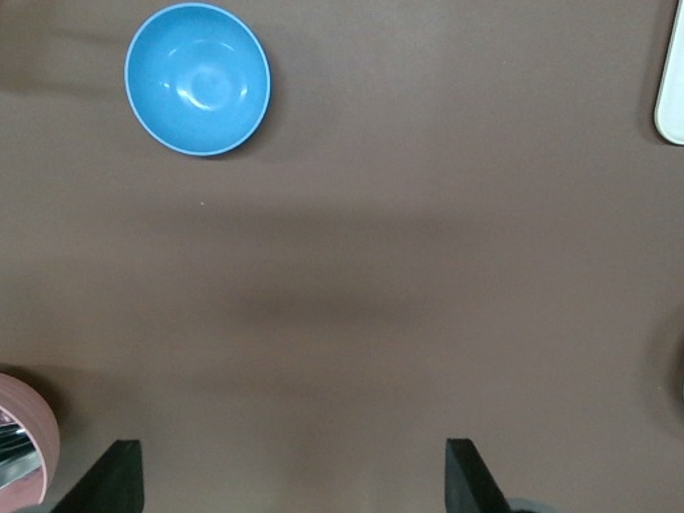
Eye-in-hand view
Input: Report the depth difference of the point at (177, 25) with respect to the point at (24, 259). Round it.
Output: -4 inches
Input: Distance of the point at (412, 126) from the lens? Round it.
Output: 21 inches
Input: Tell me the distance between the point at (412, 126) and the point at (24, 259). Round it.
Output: 18 inches
